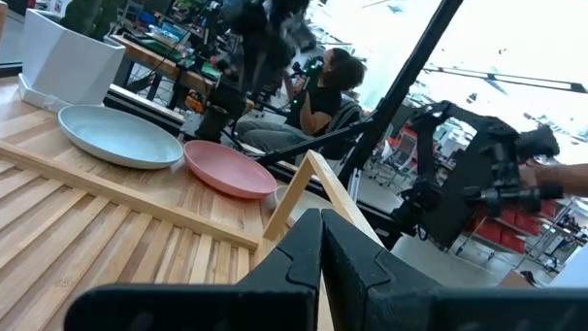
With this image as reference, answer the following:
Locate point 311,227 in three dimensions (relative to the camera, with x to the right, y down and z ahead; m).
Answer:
(0.005, 0.017, 0.087)

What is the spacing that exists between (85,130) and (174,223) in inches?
10.13

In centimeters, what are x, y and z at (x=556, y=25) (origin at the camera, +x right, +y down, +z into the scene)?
(306.3, -163.2, 363.7)

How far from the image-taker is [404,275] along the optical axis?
62mm

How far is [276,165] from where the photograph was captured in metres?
0.799

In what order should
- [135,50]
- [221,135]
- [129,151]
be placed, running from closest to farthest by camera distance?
[129,151], [221,135], [135,50]

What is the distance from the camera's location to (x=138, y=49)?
1.535 metres

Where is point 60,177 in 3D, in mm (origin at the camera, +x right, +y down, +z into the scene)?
(-289, 14, 385)

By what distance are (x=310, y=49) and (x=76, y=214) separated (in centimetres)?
40.8

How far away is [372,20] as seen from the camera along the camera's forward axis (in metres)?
4.738

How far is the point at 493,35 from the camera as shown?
3.983 meters

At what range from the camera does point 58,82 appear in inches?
20.84

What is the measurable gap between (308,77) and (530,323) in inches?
77.97

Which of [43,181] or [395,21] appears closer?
[43,181]

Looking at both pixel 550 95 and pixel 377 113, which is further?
pixel 550 95

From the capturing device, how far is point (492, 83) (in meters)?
4.176

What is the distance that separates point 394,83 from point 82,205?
679 mm

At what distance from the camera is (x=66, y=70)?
20.68 inches

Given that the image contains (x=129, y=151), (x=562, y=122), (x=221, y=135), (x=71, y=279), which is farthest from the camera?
(x=562, y=122)

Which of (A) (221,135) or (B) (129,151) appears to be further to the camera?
(A) (221,135)

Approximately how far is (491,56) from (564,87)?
90.2 centimetres

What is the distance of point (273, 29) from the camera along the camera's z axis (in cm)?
51.5

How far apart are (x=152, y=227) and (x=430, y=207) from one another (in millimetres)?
704
